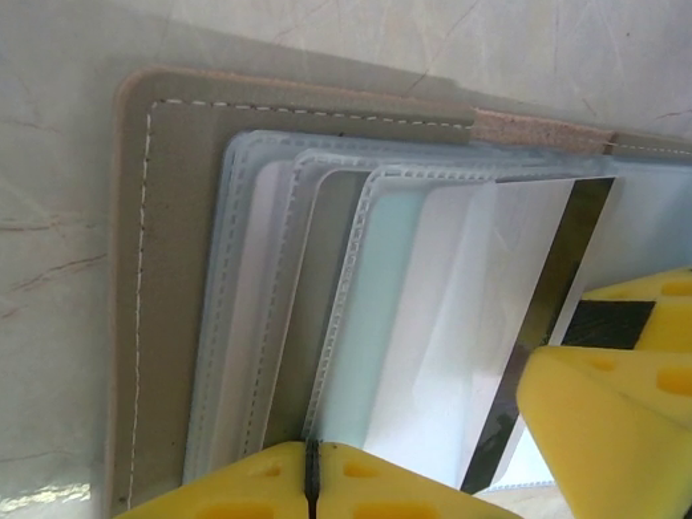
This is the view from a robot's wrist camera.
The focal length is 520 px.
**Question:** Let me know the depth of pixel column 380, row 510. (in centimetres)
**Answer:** 6.8 cm.

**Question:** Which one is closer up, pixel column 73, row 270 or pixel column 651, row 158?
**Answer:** Pixel column 73, row 270.

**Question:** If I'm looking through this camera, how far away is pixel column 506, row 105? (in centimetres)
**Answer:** 10.0 cm.

